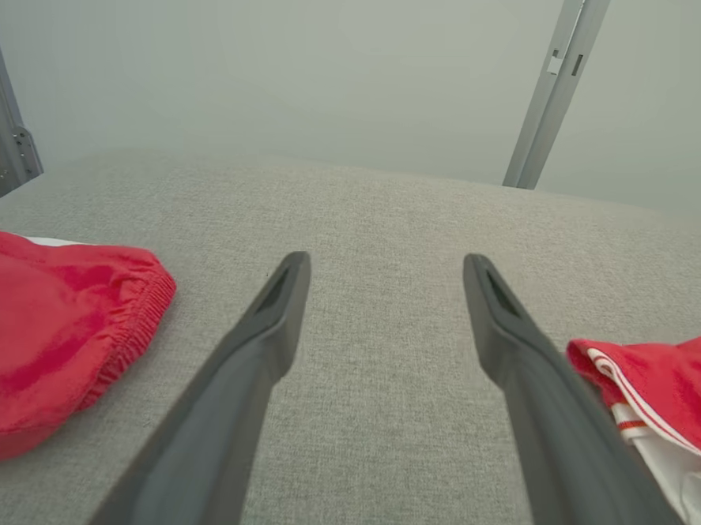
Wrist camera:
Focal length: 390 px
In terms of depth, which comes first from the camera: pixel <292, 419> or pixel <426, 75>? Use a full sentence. In this photo, of pixel <292, 419> and pixel <426, 75>, the one closer to the camera is pixel <292, 419>.
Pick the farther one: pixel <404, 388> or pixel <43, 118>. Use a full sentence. Comparing pixel <404, 388> with pixel <43, 118>, the object at greater depth is pixel <43, 118>.
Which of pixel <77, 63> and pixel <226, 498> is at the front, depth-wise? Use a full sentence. Depth-wise, of pixel <77, 63> and pixel <226, 498>, the nearer is pixel <226, 498>.
